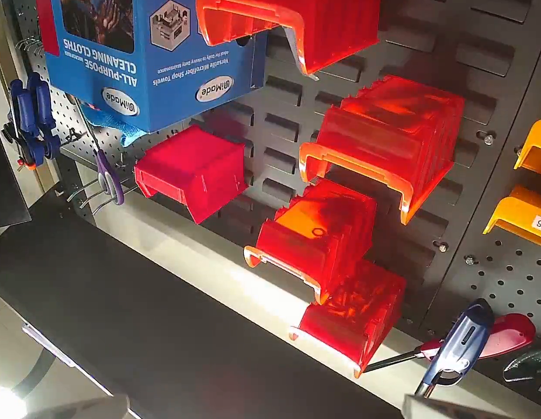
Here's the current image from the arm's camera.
[request] what's the real distance pixel (104,84) to pixel (371,338)
[reply] approximately 41.5 centimetres
[request] what's the real distance pixel (54,214) to pixel (272,173)
[reply] approximately 74.8 centimetres
[request] what's the real distance pixel (242,85) to pixel (531,193)
[reply] approximately 33.0 centimetres
[request] Distance of pixel (272,173) from the lens?
[reply] approximately 64.2 centimetres
[request] Which is closer to where the photo was taken from, pixel (54,214) or pixel (104,84)?
[reply] pixel (104,84)
